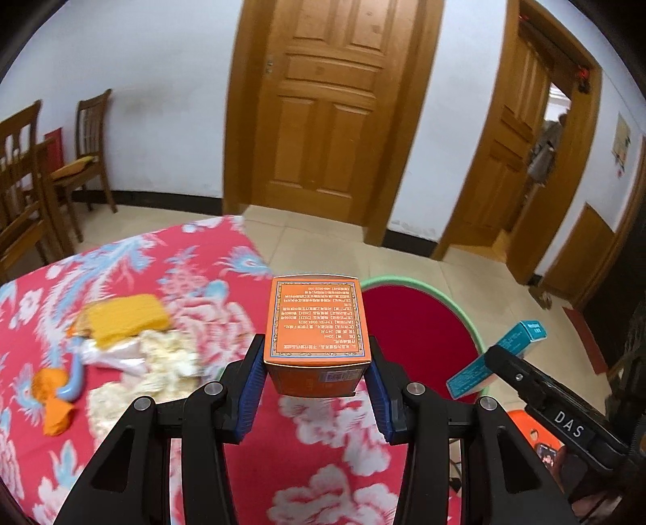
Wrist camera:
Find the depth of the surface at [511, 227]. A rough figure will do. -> About 192 centimeters
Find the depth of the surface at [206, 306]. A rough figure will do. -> About 26 centimeters
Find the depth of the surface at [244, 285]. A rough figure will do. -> About 29 centimeters
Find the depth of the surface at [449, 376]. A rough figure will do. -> About 34 centimeters
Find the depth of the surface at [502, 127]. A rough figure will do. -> About 106 centimeters
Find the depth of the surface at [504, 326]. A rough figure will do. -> About 112 centimeters
